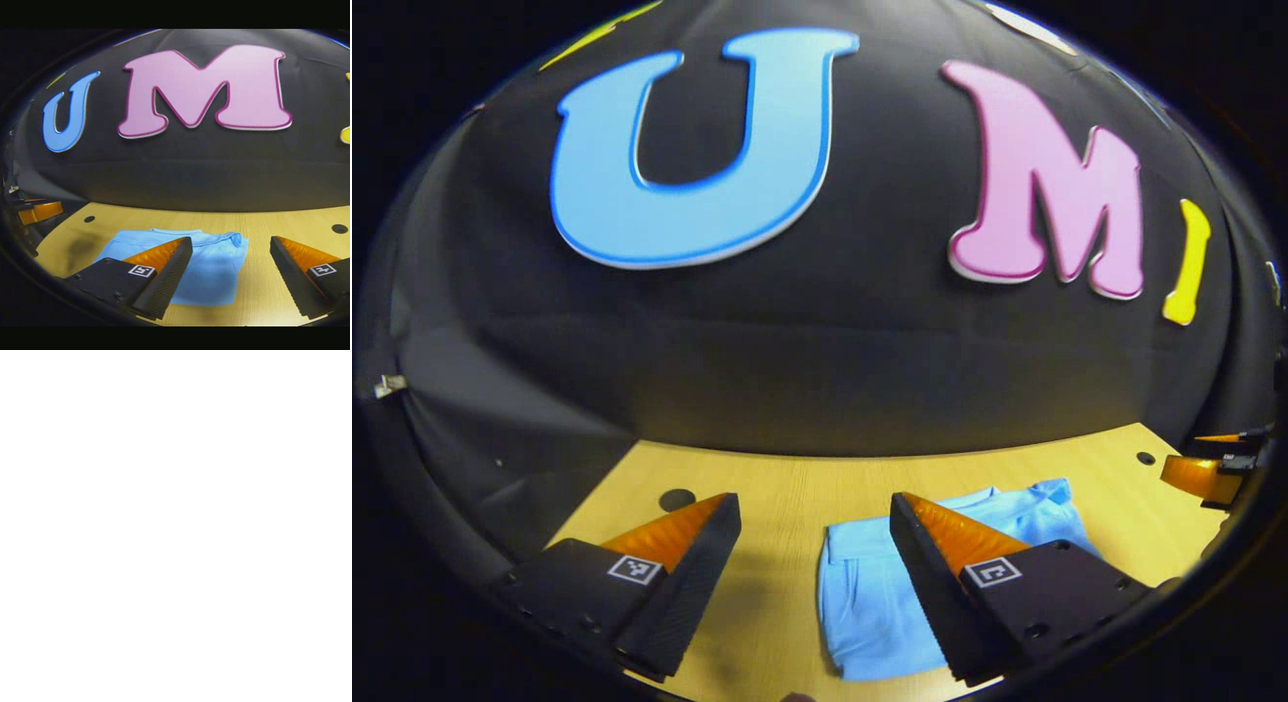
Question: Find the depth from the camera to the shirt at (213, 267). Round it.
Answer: 27 centimetres

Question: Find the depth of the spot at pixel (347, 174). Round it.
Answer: 24 centimetres

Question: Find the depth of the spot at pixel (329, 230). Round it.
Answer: 25 centimetres

